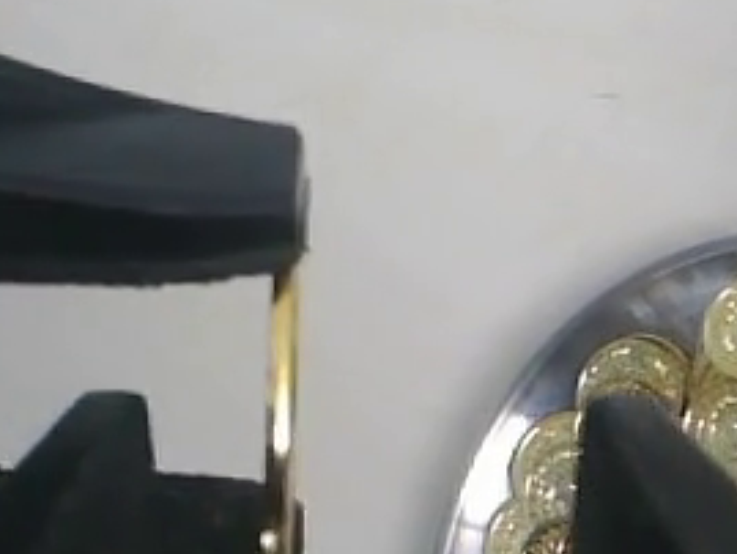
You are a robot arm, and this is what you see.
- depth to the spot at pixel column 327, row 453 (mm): 492
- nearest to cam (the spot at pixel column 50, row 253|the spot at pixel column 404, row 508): spot at pixel column 50, row 253
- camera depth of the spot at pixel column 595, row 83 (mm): 468
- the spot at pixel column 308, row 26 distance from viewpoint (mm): 596
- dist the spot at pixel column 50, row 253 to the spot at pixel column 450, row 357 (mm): 371
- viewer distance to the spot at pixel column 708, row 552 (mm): 91
